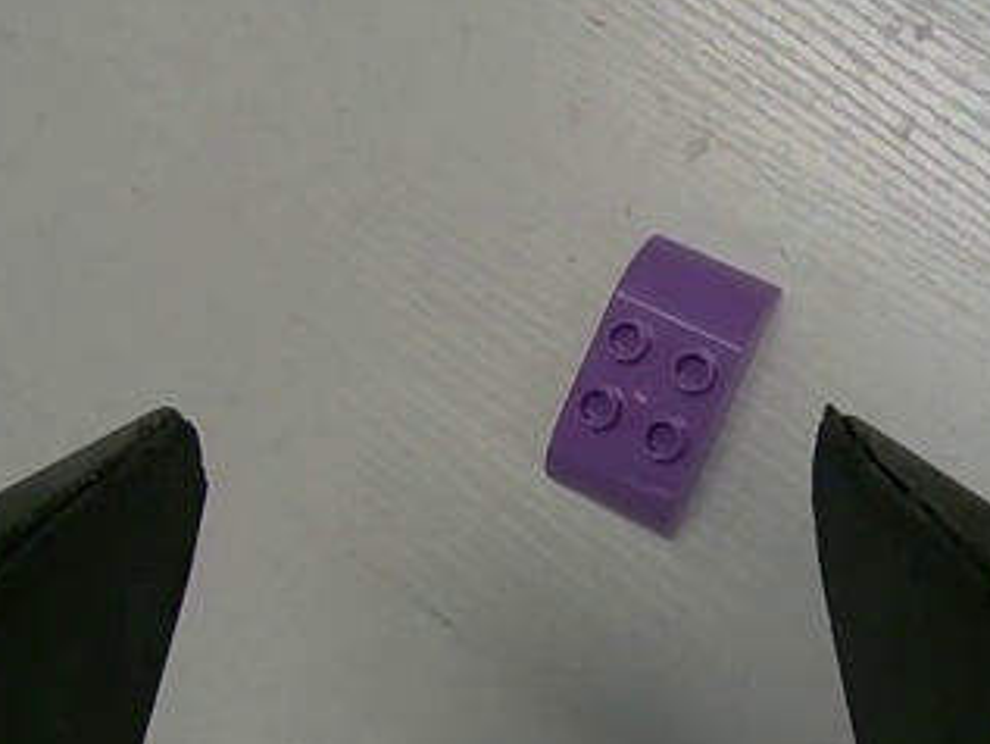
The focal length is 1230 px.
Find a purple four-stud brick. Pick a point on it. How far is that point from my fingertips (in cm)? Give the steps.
Where the fingertips would meet: pixel (505, 442), depth ≈ 14.9 cm
Purple four-stud brick: pixel (669, 389), depth ≈ 26.6 cm
Forward = object depth - fingertip depth = 26.6 - 14.9 = 11.7 cm
Right of the fingertips ≈ 3.1 cm
Down from the fingertips ≈ 0.1 cm
Distance = sqrt(forward^2 + right^2 + down^2) = sqrt(11.7^2 + 3.1^2 + 0.1^2) = 12.1 cm
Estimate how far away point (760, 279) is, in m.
0.281
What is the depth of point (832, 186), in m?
0.277
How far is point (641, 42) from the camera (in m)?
0.291
